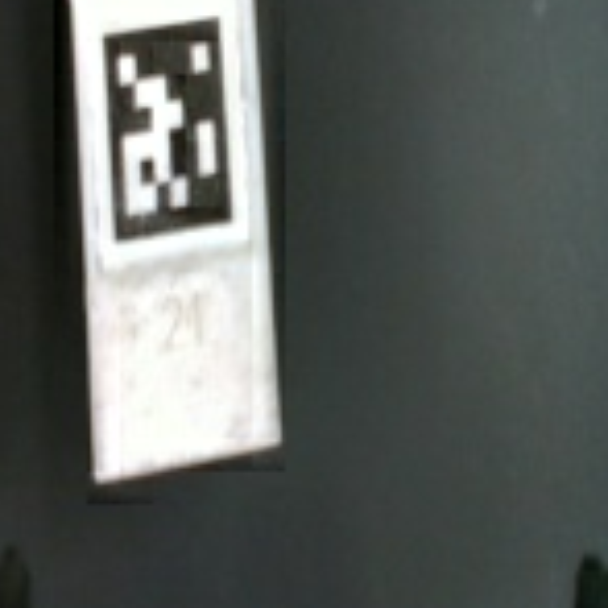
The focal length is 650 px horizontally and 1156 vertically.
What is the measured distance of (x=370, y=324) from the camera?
139 mm

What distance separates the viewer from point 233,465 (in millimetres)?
136

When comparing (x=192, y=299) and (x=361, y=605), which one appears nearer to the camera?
(x=192, y=299)

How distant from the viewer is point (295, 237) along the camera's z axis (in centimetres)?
13.8

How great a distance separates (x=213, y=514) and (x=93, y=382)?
39 mm

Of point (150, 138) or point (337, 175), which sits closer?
point (150, 138)

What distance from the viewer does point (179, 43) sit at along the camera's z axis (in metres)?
0.107

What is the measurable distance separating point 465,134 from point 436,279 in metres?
0.019

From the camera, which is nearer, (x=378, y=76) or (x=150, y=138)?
(x=150, y=138)

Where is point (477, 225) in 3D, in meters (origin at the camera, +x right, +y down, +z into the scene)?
(0.037, -0.010, 0.142)

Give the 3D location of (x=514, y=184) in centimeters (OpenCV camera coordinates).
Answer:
(4.5, -1.5, 14.4)

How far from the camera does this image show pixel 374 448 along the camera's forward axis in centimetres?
13.9

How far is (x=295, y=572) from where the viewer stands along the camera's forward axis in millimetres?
136

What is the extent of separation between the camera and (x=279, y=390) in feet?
0.449

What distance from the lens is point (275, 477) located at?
0.136 meters

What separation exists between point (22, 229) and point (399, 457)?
83mm

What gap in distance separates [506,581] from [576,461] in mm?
21

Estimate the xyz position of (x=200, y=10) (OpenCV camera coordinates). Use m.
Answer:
(-0.017, -0.028, 0.107)

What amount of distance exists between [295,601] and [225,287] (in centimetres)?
4.8

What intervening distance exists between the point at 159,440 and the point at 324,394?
0.144 ft

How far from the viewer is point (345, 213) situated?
0.140 metres
